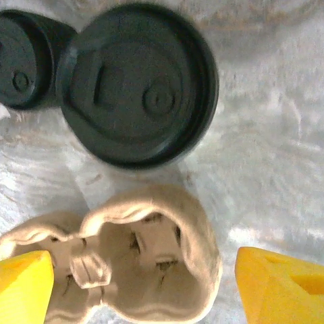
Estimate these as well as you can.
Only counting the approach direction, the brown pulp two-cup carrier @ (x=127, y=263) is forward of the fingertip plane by 10.9 centimeters.
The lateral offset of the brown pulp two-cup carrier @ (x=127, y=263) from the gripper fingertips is 1.3 centimeters left.
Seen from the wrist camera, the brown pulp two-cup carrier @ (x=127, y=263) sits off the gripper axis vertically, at 11.4 centimeters down.
